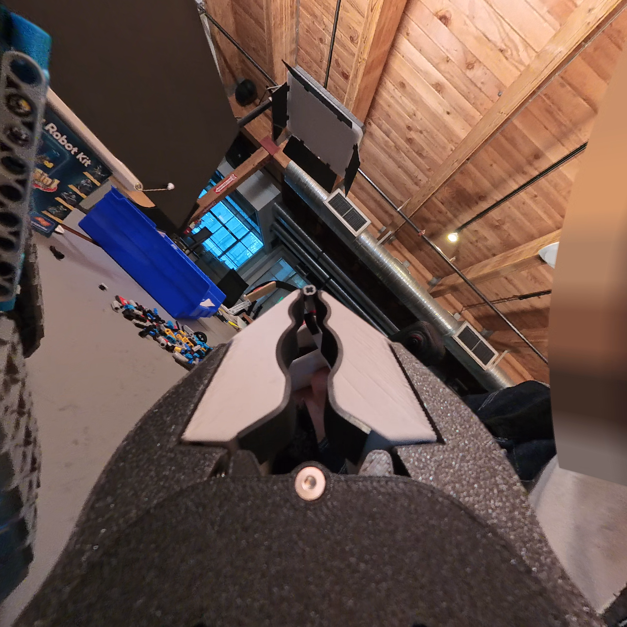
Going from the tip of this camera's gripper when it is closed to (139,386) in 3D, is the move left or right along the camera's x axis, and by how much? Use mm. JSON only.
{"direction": "left", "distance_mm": 170}

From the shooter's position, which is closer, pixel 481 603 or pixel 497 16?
pixel 481 603

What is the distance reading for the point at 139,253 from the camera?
53.8 cm

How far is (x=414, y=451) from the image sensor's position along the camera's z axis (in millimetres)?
61

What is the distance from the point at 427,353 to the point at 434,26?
3.18 metres

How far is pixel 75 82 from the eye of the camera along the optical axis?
30.8 centimetres

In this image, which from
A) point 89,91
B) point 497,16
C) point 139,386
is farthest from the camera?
point 497,16

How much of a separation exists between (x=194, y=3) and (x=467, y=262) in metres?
4.13

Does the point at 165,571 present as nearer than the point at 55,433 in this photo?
Yes

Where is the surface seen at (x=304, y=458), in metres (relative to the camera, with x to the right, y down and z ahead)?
(-0.009, 0.134, 0.243)

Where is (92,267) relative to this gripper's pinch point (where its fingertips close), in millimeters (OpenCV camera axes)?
(-343, -57, 256)

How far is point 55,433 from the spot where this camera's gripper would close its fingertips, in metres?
0.17

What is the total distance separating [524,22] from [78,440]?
306.4cm

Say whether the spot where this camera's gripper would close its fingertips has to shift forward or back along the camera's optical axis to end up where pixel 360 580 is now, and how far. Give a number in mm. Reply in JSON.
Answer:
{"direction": "back", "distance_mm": 112}

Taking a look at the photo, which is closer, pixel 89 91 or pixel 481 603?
pixel 481 603

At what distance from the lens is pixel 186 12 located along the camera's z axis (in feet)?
1.32

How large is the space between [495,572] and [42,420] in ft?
0.72

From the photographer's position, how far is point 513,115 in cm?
212.5

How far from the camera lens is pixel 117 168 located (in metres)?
0.37

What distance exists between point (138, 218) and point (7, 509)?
1.939 feet

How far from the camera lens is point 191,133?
49.5 centimetres

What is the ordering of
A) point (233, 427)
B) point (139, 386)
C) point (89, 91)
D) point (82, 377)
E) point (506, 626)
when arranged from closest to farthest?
point (506, 626), point (233, 427), point (82, 377), point (139, 386), point (89, 91)

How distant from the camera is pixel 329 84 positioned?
130.44 inches

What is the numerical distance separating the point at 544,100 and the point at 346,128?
2346mm

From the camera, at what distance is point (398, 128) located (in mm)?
3051

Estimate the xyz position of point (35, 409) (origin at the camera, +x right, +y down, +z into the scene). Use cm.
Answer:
(-16.4, 5.6, 15.5)

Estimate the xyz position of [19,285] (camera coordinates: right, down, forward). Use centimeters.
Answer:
(-9.7, -0.9, 8.7)
